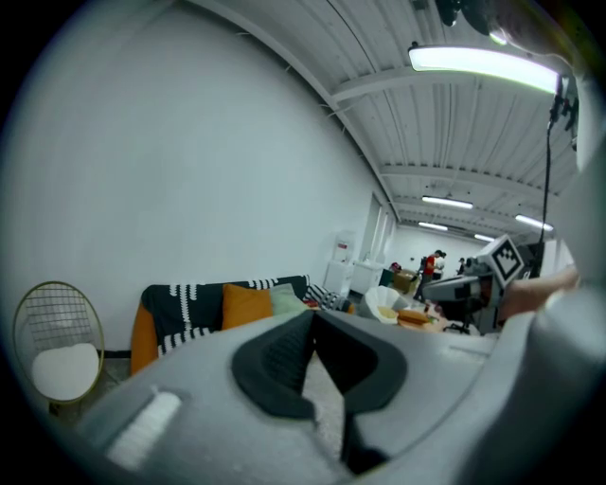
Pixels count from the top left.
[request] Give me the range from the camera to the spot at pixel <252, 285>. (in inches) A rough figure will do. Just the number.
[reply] 46
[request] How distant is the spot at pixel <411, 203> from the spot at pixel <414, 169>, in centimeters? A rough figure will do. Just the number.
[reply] 209
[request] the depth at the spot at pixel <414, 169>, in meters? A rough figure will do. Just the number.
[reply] 2.19
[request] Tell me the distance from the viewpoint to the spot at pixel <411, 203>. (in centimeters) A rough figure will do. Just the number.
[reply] 387
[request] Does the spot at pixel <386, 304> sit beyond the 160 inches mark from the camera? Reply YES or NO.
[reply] NO
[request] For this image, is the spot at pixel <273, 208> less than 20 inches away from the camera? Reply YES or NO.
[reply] NO
